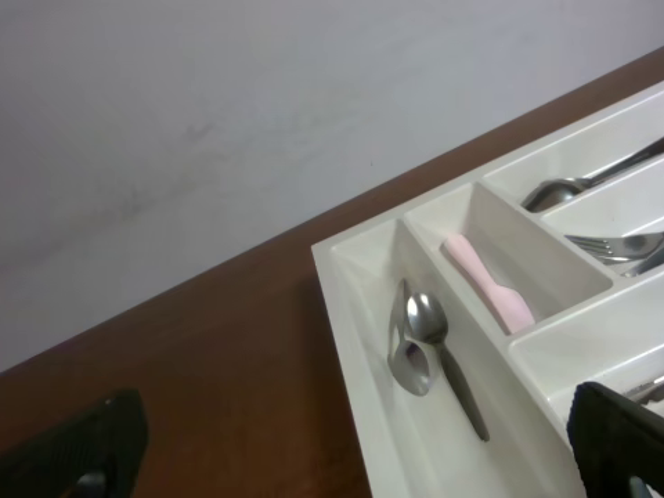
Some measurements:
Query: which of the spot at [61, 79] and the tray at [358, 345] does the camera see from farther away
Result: Of the spot at [61, 79] and the tray at [358, 345], the one sitting further away is the spot at [61, 79].
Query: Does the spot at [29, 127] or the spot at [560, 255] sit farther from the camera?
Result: Checking the spot at [29, 127] against the spot at [560, 255], the farther from the camera turns out to be the spot at [29, 127].
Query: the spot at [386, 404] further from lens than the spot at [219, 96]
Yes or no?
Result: no
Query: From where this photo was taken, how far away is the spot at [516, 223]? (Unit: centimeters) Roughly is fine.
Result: The spot at [516, 223] lies at roughly 36 centimetres from the camera.
